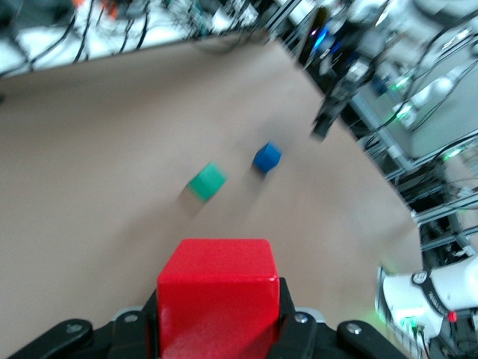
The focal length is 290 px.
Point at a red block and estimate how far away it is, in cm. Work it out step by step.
Location: (218, 284)
Opposite edges: (157, 299), (278, 299)
Apparent size = 278 − 157 = 121 px
Real size ≈ 4.9 cm
Distance from the camera = focal length × real size ÷ apparent size = 290 × 4.9 ÷ 121 = 11.7 cm
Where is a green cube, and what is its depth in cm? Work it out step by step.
Location: (206, 183)
Opposite edges: (195, 194), (220, 169)
Apparent size = √((220 − 195)² + (194 − 169)²) = 35 px
Real size ≈ 7.2 cm
Distance from the camera = focal length × real size ÷ apparent size = 290 × 7.2 ÷ 35 = 59.7 cm
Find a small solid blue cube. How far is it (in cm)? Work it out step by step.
Location: (267, 156)
Opposite edges: (257, 168), (278, 147)
Apparent size = √((278 − 257)² + (168 − 147)²) = 30 px
Real size ≈ 7.5 cm
Distance from the camera = focal length × real size ÷ apparent size = 290 × 7.5 ÷ 30 = 72.5 cm
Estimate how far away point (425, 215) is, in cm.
137.9
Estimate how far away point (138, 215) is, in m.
0.49
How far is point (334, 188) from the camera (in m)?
1.00
